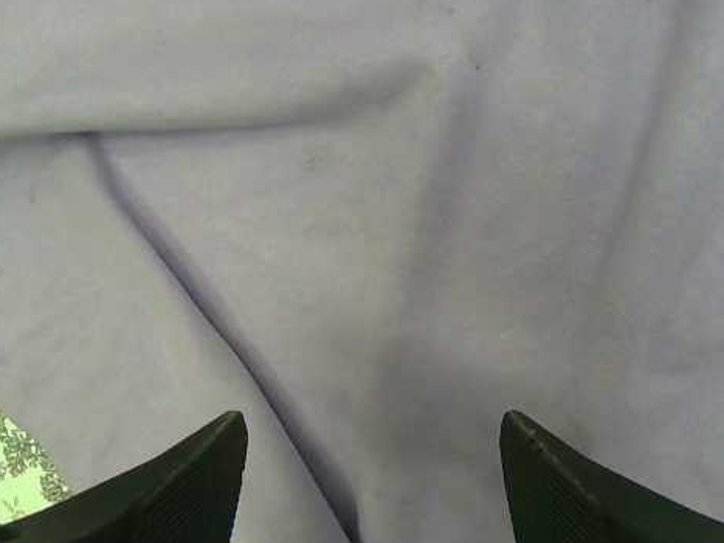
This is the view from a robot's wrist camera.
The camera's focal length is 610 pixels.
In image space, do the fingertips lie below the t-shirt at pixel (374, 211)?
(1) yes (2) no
1
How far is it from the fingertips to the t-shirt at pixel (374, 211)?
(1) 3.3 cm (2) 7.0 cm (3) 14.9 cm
2
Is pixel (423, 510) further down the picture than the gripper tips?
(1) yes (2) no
1
